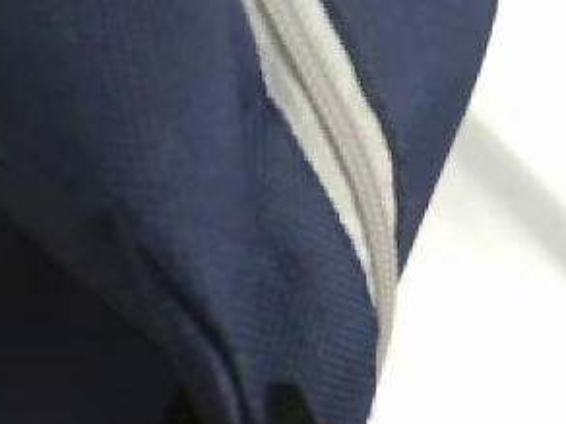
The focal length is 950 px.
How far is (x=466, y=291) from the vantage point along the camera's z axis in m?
0.467

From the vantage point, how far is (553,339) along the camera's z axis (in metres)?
0.489

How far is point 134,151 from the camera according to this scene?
9.4cm

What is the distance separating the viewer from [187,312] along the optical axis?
0.096 m

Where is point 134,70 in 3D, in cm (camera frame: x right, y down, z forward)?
(-1.5, -1.4, 9.4)

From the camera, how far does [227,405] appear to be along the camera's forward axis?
0.322ft

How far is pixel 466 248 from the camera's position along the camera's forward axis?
484 mm

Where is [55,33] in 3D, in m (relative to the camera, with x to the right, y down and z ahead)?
(-0.022, -0.017, 0.092)

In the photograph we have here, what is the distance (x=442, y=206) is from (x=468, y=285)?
1.76 inches

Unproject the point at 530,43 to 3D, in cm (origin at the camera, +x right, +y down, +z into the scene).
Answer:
(15.8, -10.8, 63.0)

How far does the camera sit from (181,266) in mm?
95

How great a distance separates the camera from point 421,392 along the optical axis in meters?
0.417

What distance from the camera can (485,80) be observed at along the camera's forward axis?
576 millimetres
